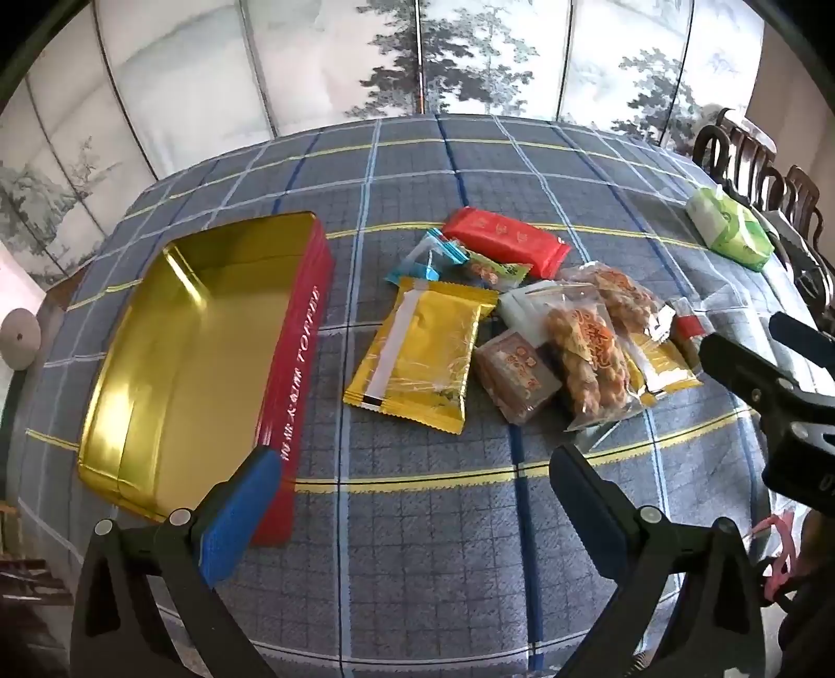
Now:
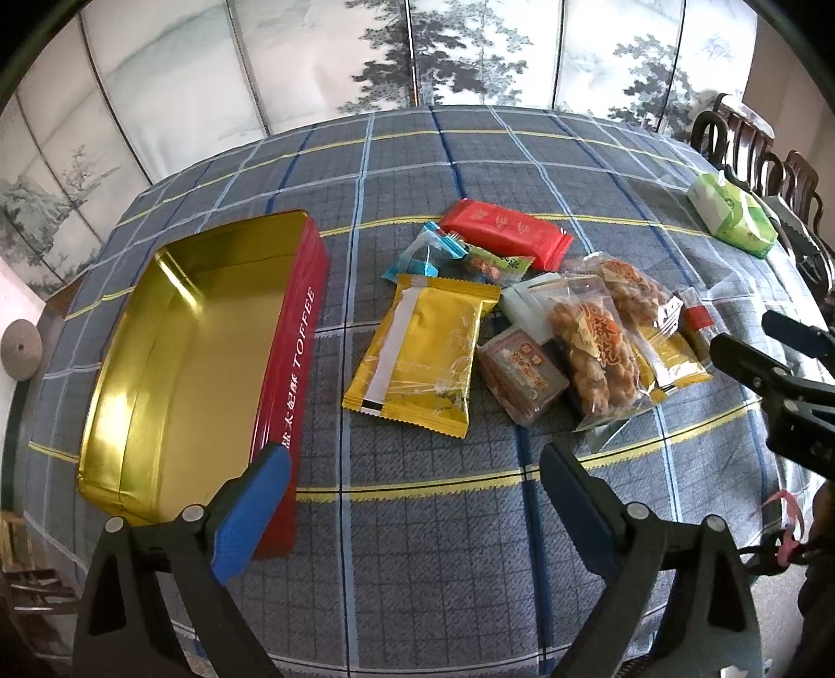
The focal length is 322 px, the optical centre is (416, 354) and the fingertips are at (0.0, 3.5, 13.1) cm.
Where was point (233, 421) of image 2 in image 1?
[234, 414]
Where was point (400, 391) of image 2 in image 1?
[399, 388]
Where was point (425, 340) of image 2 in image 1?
[424, 340]
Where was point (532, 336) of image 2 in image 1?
[527, 339]
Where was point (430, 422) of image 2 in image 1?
[428, 418]
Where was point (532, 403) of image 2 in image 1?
[525, 403]
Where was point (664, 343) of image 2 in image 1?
[655, 350]
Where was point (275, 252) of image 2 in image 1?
[281, 252]
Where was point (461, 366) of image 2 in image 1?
[458, 366]
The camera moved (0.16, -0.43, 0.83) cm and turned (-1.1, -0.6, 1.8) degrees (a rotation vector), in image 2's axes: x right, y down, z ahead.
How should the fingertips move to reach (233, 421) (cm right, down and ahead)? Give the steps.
Same point in image 1: (234, 414)
Lens distortion: too large to triangulate
Estimated depth ≈ 19.1 cm
Right of the camera ≈ -12.5 cm
Down from the camera ≈ 4.6 cm
Offset = (right, down, depth) - fingertips = (-12.5, 4.6, 19.1) - (0.0, 3.5, 13.1) = (-12.5, 1.1, 6.0) cm
Between the fingers? no
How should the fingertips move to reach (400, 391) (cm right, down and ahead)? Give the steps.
Same point in image 1: (399, 388)
Lens distortion: small
Corrected for the turn = (399, 388) rotated by (1.1, 0.6, -1.8) degrees = (403, 382)
Parallax in y = 382 - 391 = -9 px, too small to triangulate
Estimated depth ≈ 18.2 cm
Right of the camera = (x - centre x) · depth / focal length = (400 - 416) · 18.2 / 322 = -0.9 cm
Down from the camera = (y - centre y) · depth / focal length = (391 - 354) · 18.2 / 322 = 2.1 cm
Offset = (right, down, depth) - fingertips = (-0.9, 2.1, 18.2) - (0.0, 3.5, 13.1) = (-0.9, -1.4, 5.1) cm
Between the fingers? no
